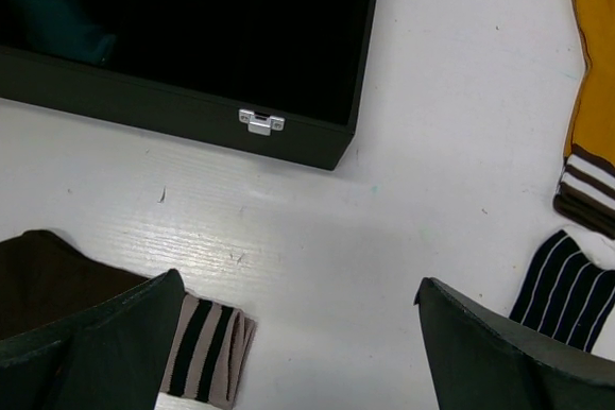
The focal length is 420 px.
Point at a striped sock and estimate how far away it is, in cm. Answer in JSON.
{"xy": [566, 301], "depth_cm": 36.6}
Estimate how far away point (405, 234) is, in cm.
35.8
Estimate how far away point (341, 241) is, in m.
0.35
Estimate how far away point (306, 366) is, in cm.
32.4
